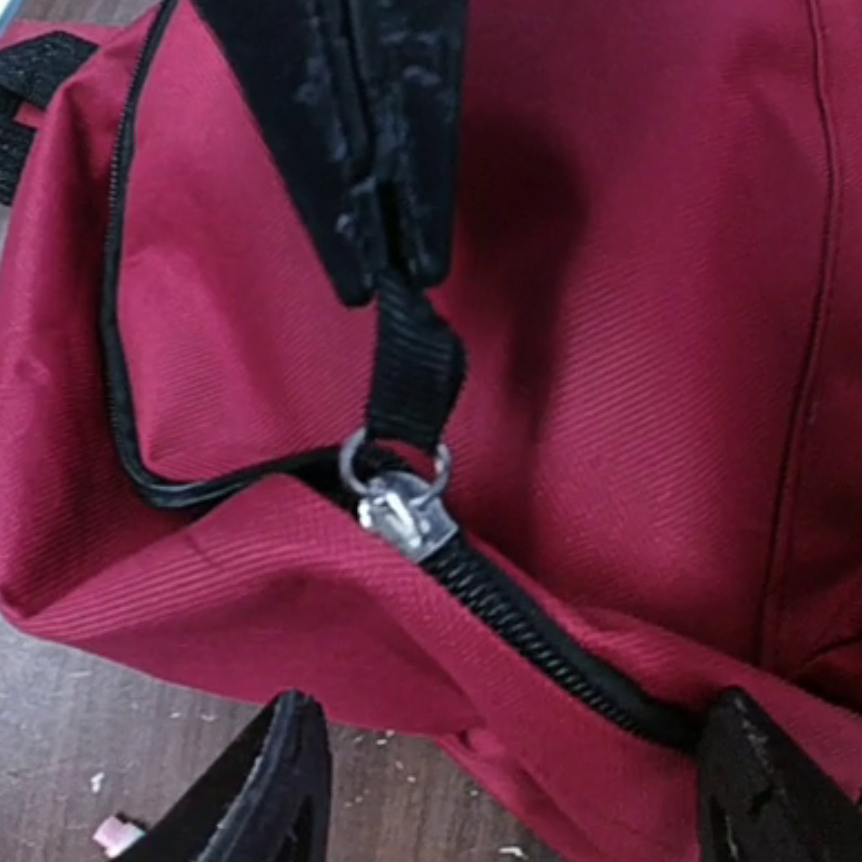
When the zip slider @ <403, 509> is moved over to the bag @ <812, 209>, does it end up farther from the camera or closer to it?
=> farther
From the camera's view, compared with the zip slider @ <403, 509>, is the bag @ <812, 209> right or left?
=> right
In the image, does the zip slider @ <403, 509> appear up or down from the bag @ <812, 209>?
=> down
